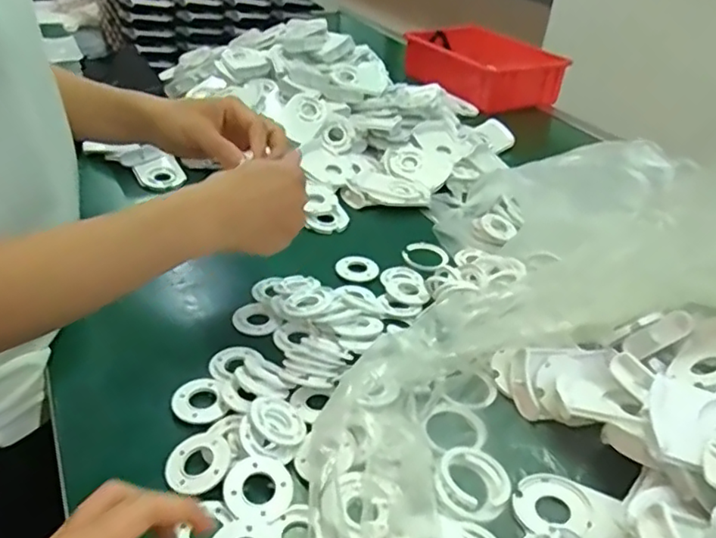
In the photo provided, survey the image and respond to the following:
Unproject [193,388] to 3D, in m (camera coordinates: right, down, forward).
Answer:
(-0.129, 0.094, 0.471)

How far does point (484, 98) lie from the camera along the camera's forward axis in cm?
117.5

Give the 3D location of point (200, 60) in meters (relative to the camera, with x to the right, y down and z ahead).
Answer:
(-0.276, -0.364, 1.047)

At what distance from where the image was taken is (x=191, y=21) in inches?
43.36

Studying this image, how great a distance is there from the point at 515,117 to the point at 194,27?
2.072 ft

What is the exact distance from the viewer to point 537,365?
492mm

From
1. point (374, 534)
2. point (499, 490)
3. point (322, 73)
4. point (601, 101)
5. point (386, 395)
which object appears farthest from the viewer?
point (601, 101)

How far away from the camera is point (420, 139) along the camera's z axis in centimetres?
87.5

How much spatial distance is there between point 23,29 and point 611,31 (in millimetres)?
1606

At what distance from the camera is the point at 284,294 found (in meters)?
0.568

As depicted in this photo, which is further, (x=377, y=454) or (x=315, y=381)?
(x=315, y=381)

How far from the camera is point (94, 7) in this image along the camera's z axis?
1522 millimetres

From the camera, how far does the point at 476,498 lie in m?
0.402

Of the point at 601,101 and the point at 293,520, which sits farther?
the point at 601,101

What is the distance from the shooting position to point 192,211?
427 millimetres

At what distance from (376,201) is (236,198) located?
33.6 centimetres

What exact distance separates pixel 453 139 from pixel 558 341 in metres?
0.461

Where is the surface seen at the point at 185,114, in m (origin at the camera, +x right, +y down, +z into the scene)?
(-0.151, -0.135, 0.527)

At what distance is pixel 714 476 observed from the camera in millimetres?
348

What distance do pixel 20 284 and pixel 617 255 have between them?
420mm

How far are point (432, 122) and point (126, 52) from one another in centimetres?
55.4

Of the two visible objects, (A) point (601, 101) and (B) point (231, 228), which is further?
(A) point (601, 101)

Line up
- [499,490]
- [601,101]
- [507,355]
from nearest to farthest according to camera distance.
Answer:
[499,490] → [507,355] → [601,101]
